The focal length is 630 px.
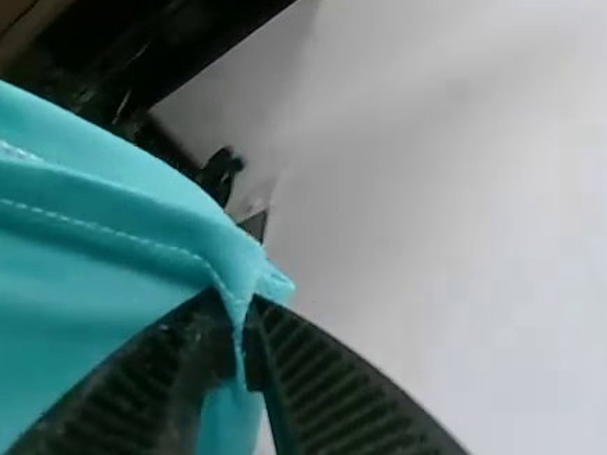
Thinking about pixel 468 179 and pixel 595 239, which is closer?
pixel 595 239

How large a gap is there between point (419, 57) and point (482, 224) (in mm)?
297

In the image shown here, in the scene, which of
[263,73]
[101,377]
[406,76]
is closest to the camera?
[101,377]

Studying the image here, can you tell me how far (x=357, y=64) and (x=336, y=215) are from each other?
251 millimetres

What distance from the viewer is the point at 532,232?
1.942 feet

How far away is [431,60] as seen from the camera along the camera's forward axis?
81.6 cm

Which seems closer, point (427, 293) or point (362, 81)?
point (427, 293)

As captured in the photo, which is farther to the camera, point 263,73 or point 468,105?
point 263,73

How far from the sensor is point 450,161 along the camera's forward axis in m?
0.713

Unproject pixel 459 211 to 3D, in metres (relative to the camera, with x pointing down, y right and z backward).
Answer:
(-0.017, 0.163, -0.667)

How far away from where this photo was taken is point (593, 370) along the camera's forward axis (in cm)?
49.1

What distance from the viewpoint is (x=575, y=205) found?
0.575 meters

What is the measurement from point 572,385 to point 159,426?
0.470 metres

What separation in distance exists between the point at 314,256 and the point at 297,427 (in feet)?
2.283

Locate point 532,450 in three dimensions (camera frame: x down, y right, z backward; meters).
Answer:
(0.167, 0.172, -0.492)

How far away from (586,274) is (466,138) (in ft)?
0.756

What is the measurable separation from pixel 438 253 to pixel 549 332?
15.3 centimetres

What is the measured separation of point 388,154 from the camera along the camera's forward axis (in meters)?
0.790

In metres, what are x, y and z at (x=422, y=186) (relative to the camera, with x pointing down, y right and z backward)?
(-0.047, 0.135, -0.723)

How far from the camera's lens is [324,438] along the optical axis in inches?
3.62

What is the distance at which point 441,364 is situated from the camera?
0.586 m

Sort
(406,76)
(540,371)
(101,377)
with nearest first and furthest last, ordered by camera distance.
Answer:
(101,377)
(540,371)
(406,76)

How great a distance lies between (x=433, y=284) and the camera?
642mm
